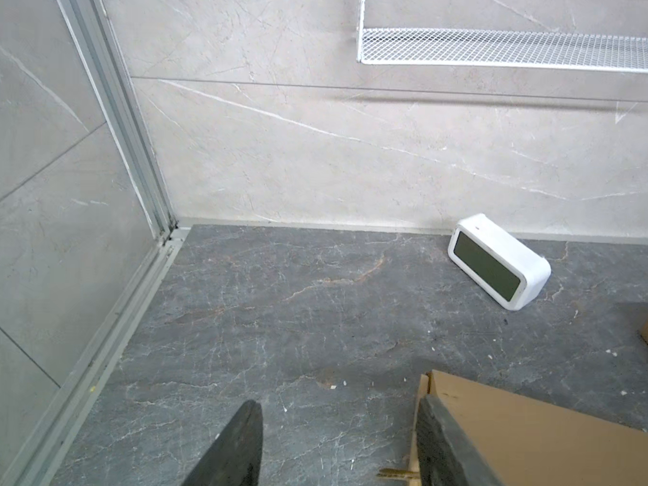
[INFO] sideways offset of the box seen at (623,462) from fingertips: 9.3 in right.
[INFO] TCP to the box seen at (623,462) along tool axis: 3.7 in.
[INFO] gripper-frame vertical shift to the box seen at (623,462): 7.5 in down.
